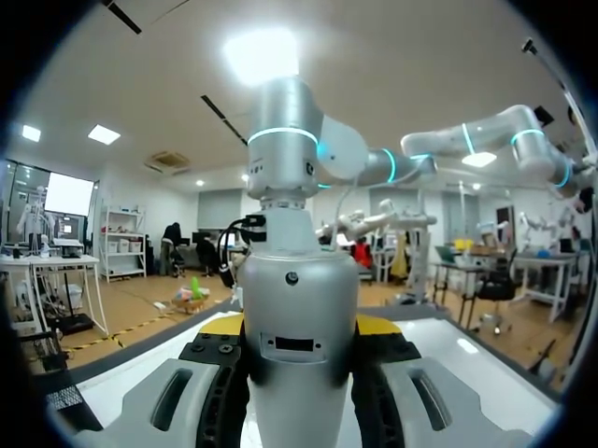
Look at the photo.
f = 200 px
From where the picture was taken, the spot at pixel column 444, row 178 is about 375.7 centimetres away.
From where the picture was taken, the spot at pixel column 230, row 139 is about 290.1 centimetres away.
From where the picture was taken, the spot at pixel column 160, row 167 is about 357.1 centimetres away.
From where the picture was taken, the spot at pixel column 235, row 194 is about 530.6 centimetres away.
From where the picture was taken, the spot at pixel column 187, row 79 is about 139.7 centimetres away.
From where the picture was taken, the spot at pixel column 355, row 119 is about 236.7 centimetres away.
